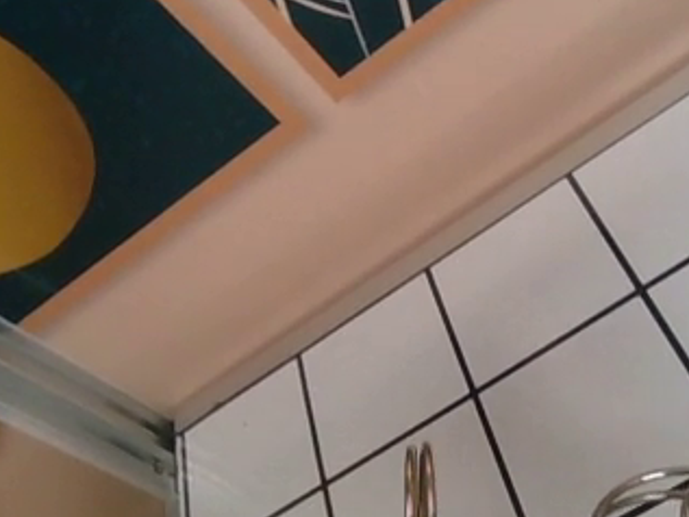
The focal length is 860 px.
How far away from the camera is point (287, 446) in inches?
19.98

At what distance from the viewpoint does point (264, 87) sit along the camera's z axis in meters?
0.473

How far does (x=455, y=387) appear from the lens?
45.4 centimetres

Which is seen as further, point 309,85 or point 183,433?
point 183,433

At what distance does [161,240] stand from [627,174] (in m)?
0.274

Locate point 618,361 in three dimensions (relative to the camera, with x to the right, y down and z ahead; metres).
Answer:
(0.130, 0.049, 0.400)

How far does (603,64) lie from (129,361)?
1.182 feet

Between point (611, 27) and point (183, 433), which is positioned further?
point (183, 433)

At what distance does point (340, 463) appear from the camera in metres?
0.474

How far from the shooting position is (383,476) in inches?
17.70

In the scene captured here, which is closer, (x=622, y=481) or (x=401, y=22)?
(x=622, y=481)

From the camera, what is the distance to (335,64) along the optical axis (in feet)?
1.546

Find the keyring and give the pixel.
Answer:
(416, 509)

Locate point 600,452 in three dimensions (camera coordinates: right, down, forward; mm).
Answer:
(116, 88, 380)

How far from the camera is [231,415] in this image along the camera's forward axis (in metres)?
0.554

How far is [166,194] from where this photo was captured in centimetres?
50.8

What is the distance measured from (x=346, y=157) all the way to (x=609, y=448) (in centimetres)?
23.0

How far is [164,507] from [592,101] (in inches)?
15.47
